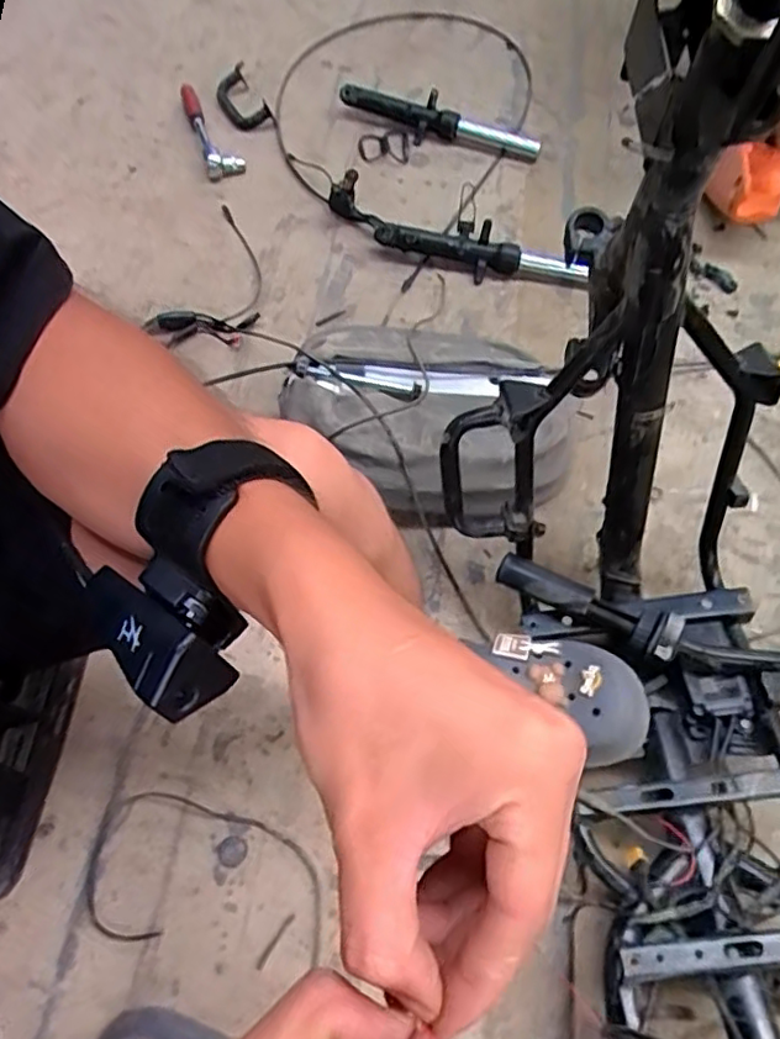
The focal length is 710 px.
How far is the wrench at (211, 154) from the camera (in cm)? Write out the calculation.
Edge pixels: (187, 83), (221, 180)
True size parallel to the image plane ~ 16.7 cm
Size in the image = sqrt((221 - 187)**2 + (180 - 83)**2) = 103 px
Depth = focal length * true size / size in the image = 710 * 16.7 / 103 = 115.1 cm
